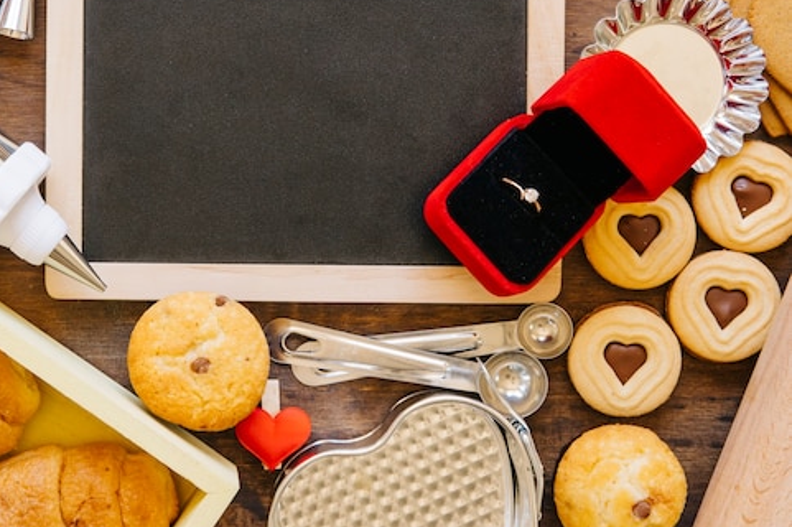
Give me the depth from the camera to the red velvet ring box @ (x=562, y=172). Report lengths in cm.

68.2cm

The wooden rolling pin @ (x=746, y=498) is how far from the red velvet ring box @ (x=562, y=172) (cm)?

15.9cm

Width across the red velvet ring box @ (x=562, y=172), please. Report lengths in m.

0.055m

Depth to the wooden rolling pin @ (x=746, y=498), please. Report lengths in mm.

675mm

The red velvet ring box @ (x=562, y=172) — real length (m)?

0.115m

